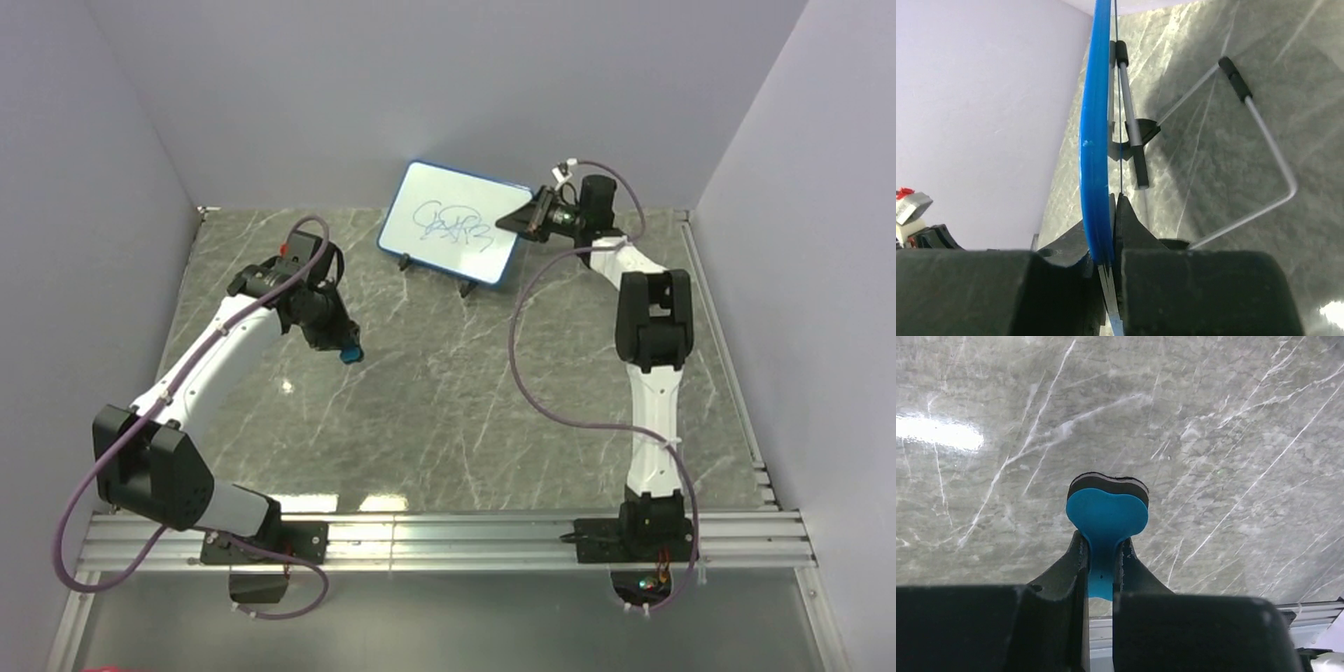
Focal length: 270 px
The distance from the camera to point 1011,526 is 29.3 cm.
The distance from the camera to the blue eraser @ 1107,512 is 11.7 cm.
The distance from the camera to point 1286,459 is 37.3 cm.
